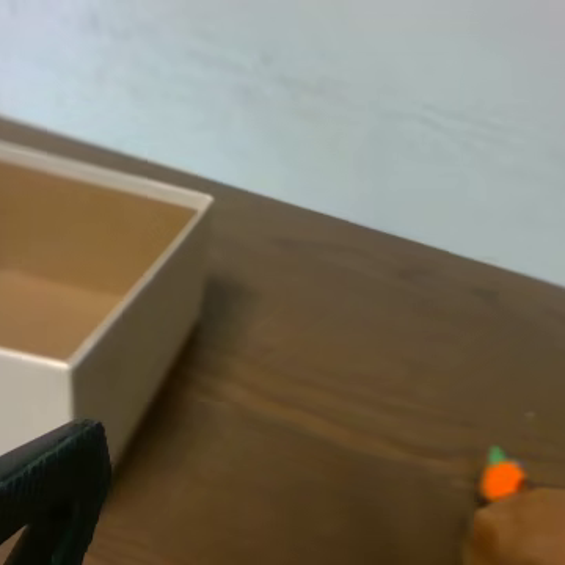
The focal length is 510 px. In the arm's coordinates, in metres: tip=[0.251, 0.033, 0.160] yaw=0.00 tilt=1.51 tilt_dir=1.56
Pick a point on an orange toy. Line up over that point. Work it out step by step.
Orange toy: at (503, 477)
Spot straight below the gripper: below the picture
Error right in the picture ≈ 0.111 m
Error up in the picture ≈ 0.125 m
Picture right, in the arm's axes = (cos(yaw), sin(yaw)) = (cos(0.00), sin(0.00)) = (1.000, 0.000)
Picture up, in the arm's axes = (-sin(yaw), cos(yaw)) = (0.000, 1.000)
Move = error right × picture right + error up × picture up = 0.111 × (1.000, 0.000) + 0.125 × (0.000, 1.000) = (0.111, 0.125) m
Target = tip + move = (0.251, 0.033) + (0.111, 0.125) = (0.362, 0.158) m
Distance to move = √(0.111² + 0.125²) = 0.167 m
Lined up before the move (within 0.02 m)? 0.167 ≥ 0.02, so no
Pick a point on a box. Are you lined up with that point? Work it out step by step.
Box: at (25, 253)
Spot straight below the gripper: below the picture
Error right in the picture ≈ -0.217 m
Error up in the picture ≈ 0.269 m
Picture right, in the arm's axes = (cos(yaw), sin(yaw)) = (cos(0.00), sin(0.00)) = (1.000, 0.000)
Picture up, in the arm's axes = (-sin(yaw), cos(yaw)) = (0.000, 1.000)
Move = error right × picture right + error up × picture up = -0.217 × (1.000, 0.000) + 0.269 × (0.000, 1.000) = (-0.217, 0.269) m
Target = tip + move = (0.251, 0.033) + (-0.217, 0.269) = (0.034, 0.302) m
Distance to move = √((-0.217)² + 0.269²) = 0.346 m
Lined up (within 0.02 m)? 0.346 ≥ 0.02, so no
